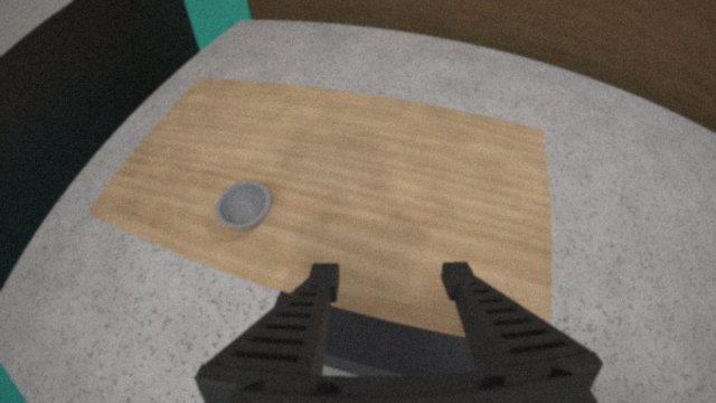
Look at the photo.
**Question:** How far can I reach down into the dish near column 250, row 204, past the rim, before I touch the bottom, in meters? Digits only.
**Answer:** 0.020

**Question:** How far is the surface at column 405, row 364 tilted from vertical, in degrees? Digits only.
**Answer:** 90

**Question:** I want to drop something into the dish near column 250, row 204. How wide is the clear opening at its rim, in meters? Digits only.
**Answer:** 0.050

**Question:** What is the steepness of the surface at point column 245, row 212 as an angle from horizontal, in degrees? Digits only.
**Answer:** 0

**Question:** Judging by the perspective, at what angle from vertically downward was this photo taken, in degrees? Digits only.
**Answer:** 37

